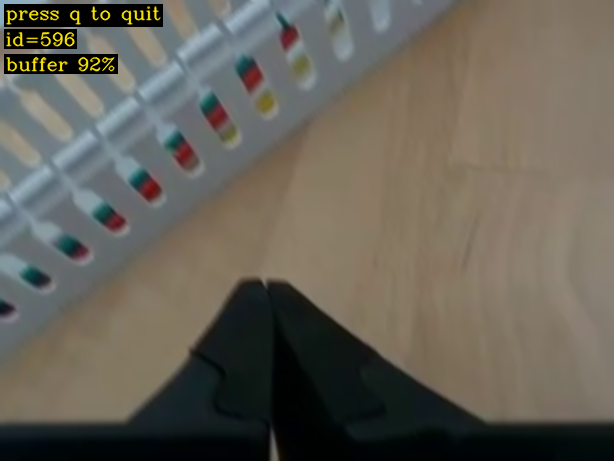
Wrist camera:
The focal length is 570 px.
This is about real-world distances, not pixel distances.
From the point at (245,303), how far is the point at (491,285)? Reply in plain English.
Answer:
Straight line: 0.073 m.
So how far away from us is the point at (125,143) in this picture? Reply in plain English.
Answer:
Looks like 0.144 m.
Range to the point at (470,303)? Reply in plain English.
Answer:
Close to 0.144 m.
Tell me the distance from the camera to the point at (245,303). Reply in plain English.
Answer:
Roughly 0.095 m from the viewpoint.
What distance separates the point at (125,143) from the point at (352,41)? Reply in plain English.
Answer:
Best guess: 0.074 m.
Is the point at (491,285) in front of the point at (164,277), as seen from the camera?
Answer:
yes
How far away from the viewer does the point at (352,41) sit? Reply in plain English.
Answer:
0.171 m.
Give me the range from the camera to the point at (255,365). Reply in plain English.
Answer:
About 0.073 m from the camera.
